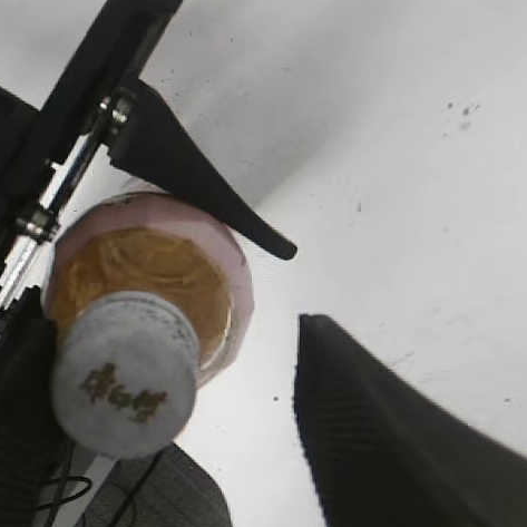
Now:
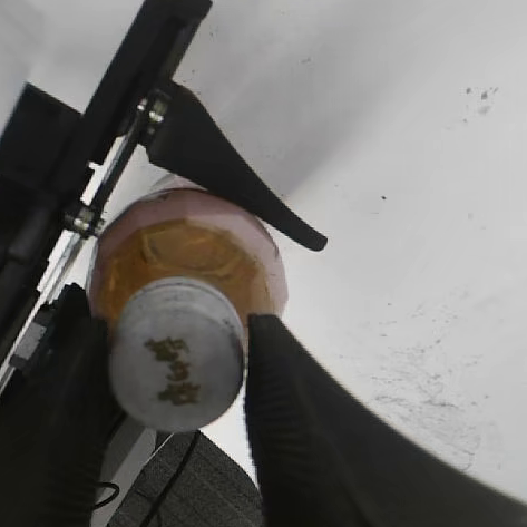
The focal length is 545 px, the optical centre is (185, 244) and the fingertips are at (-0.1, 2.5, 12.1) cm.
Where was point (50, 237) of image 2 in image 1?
[2, 241]
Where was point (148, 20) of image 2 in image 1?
[114, 14]
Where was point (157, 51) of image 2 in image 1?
[125, 47]
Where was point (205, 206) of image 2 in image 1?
[169, 213]
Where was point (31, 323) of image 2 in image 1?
out of view
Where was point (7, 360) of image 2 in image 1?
out of view
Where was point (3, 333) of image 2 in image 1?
out of view
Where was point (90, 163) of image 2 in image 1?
[51, 162]
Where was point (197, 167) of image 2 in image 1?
[161, 171]
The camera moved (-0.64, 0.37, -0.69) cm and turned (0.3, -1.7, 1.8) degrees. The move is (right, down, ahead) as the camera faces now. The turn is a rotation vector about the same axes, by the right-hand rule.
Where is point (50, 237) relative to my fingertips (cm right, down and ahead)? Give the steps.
In image 1: (2, 241)
Lens distortion: small
Corrected for the turn = (2, 241) rotated by (-0.3, 1.7, -1.8) degrees = (20, 249)
Parallax in x = 20 - 50 = -30 px
Pixels from centre = 20 - 185 = -165 px
Depth = (focal length × move right - pixels from centre × move ahead) / parallax = (545 × (-0.64) - (-165) × (-0.69)) / (-30) = (-348.8 - 113.85) / (-30) = -462.65 / (-30) = 15.4 cm
Right of the camera = (x - centre x) × depth / focal length = (50 - 185) × 15.4 / 545 = -3.8 cm
Down from the camera = (y - centre y) × depth / focal length = (237 - 244) × 15.4 / 545 = -0.2 cm
Offset = (right, down, depth) - fingertips = (-3.8, -0.2, 15.4) - (-0.1, 2.5, 12.1) = (-3.7, -2.7, 3.3) cm
Between the fingers? no
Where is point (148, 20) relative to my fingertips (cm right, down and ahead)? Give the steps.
In image 1: (114, 14)
Lens distortion: small
Corrected for the turn = (114, 14) rotated by (-0.3, 1.7, -1.8) degrees = (123, 20)
Parallax in x = 123 - 148 = -25 px
Pixels from centre = 123 - 185 = -62 px
Depth = (focal length × move right - pixels from centre × move ahead) / parallax = (545 × (-0.64) - (-62) × (-0.69)) / (-25) = (-348.8 - 42.78) / (-25) = -391.58 / (-25) = 15.7 cm
Right of the camera = (x - centre x) × depth / focal length = (148 - 185) × 15.7 / 545 = -1.1 cm
Down from the camera = (y - centre y) × depth / focal length = (20 - 244) × 15.7 / 545 = -6.5 cm
Offset = (right, down, depth) - fingertips = (-1.1, -6.5, 15.7) - (-0.1, 2.5, 12.1) = (-1.0, -9.0, 3.6) cm
Between the fingers? no
